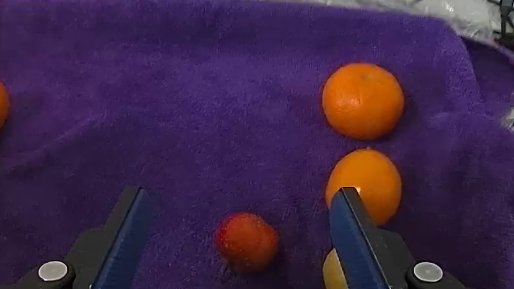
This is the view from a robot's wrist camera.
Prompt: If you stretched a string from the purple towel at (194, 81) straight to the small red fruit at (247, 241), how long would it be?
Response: Around 0.11 m.

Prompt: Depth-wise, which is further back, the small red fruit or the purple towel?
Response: The purple towel.

